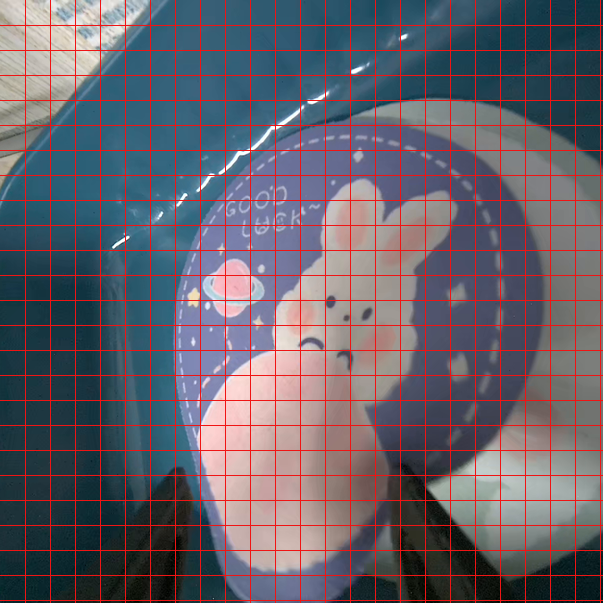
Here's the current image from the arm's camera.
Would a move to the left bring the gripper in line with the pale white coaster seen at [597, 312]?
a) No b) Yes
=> a)
